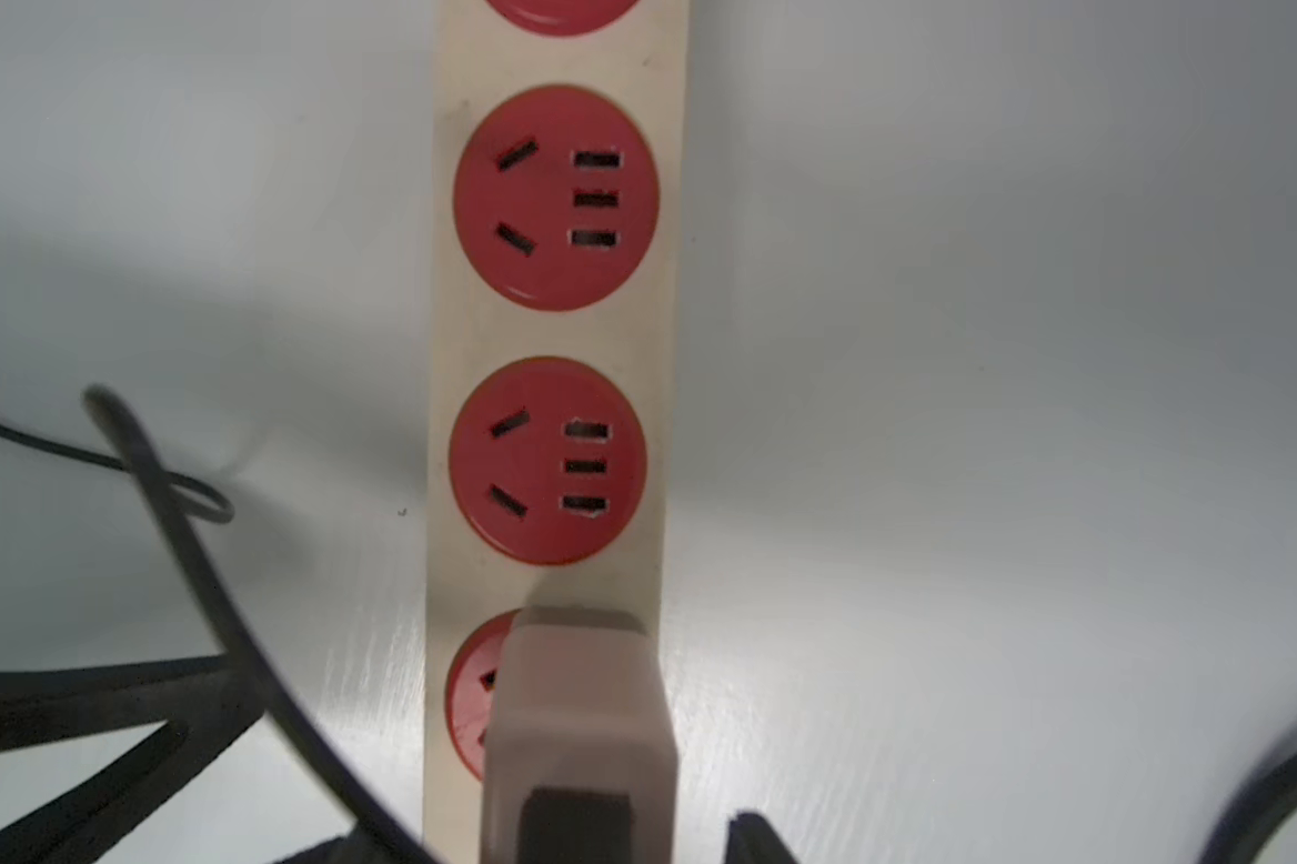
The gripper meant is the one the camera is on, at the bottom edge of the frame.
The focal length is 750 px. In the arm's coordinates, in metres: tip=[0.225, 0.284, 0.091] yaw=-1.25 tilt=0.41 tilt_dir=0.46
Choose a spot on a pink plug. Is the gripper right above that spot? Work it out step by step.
Pink plug: pixel (576, 714)
Going straight down, the gripper lands at: (562, 852)
Gap right in the image ≈ 0.002 m
Gap up in the image ≈ 0.015 m
Image right, in the arm's axes = (cos(yaw), sin(yaw)) = (cos(-1.25), sin(-1.25)) = (0.315, -0.949)
Image up, in the arm's axes = (-sin(yaw), cos(yaw)) = (0.949, 0.315)
Move = gap right × image right + gap up × image up = 0.002 × (0.315, -0.949) + 0.015 × (0.949, 0.315) = (0.015, 0.003) m
New position = tip + move = (0.225, 0.284) + (0.015, 0.003) = (0.240, 0.287) m
Length of the move = √(0.015² + 0.003²) = 0.015 m
Lined up (within 0.02 m)? 0.015 < 0.02, so yes
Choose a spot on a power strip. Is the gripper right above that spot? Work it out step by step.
Power strip: pixel (553, 333)
Going straight down, the gripper lands at: (562, 852)
Gap right in the image ≈ -0.005 m
Gap up in the image ≈ 0.064 m
Image right, in the arm's axes = (cos(yaw), sin(yaw)) = (cos(-1.25), sin(-1.25)) = (0.315, -0.949)
Image up, in the arm's axes = (-sin(yaw), cos(yaw)) = (0.949, 0.315)
Move = gap right × image right + gap up × image up = -0.005 × (0.315, -0.949) + 0.064 × (0.949, 0.315) = (0.059, 0.025) m
New position = tip + move = (0.225, 0.284) + (0.059, 0.025) = (0.284, 0.309) m
Length of the move = √(0.059² + 0.025²) = 0.064 m
Lined up (within 0.02 m)? 0.064 ≥ 0.02, so no
